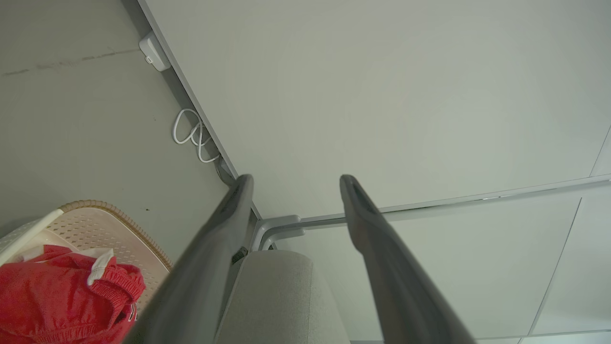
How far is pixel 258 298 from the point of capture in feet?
1.984

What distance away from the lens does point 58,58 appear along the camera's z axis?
0.437 metres

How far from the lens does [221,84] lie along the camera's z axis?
27.10 inches

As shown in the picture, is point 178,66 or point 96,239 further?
point 178,66

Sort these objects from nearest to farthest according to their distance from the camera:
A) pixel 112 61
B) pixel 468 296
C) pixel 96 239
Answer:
pixel 96 239 → pixel 112 61 → pixel 468 296

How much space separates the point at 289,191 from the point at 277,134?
0.790 feet

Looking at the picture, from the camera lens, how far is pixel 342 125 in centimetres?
72.1

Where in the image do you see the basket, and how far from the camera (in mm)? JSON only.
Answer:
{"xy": [120, 212], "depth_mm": 355}

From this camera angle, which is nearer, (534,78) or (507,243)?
(534,78)

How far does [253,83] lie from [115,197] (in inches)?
17.51

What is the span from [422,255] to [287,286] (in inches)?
25.34

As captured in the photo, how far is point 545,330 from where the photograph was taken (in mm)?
1154

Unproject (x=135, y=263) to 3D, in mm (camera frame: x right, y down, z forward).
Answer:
(-312, 182, 419)

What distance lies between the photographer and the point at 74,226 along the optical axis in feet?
1.122

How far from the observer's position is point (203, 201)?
780 millimetres

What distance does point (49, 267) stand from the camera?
11.04 inches

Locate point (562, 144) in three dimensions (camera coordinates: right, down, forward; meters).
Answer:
(0.774, -0.060, 0.662)

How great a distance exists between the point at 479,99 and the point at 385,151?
288mm
